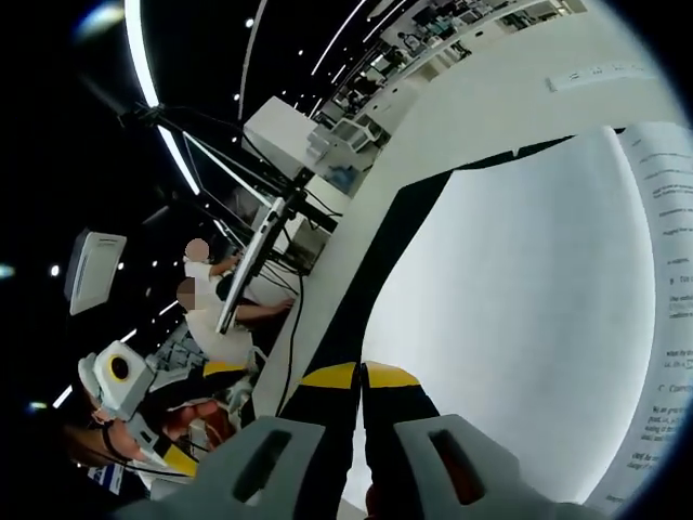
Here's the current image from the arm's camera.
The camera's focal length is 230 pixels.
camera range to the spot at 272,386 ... 13.0 in.
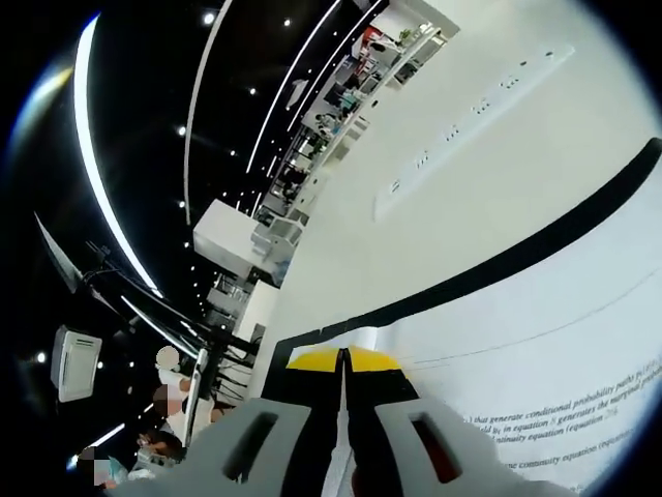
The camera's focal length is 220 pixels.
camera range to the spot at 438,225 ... 4.9 in.
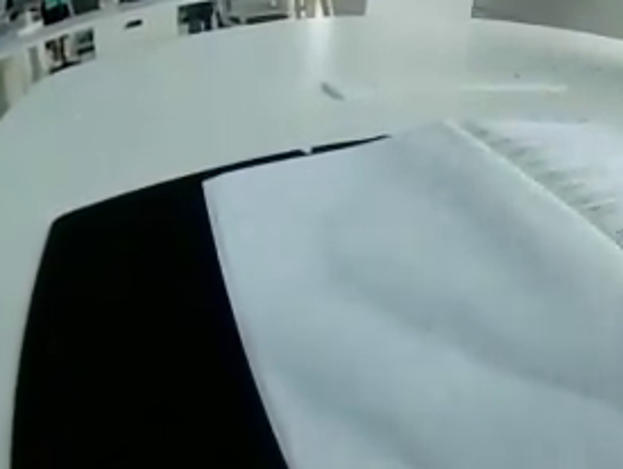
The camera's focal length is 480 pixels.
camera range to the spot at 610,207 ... 9.5 in.
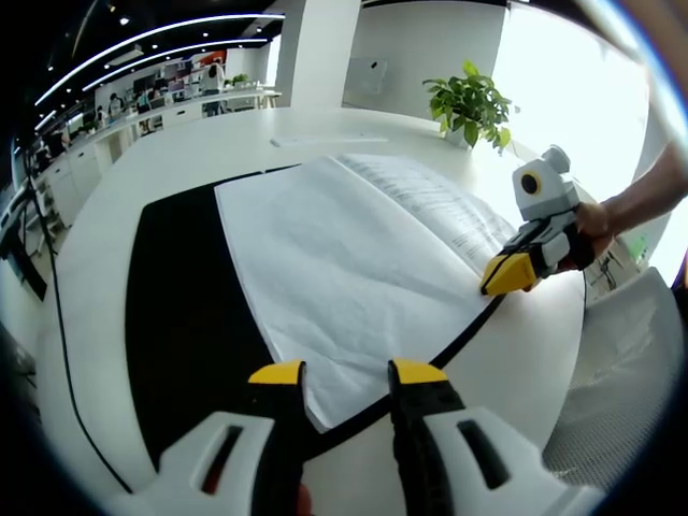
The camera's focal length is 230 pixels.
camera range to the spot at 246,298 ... 5.9 in.
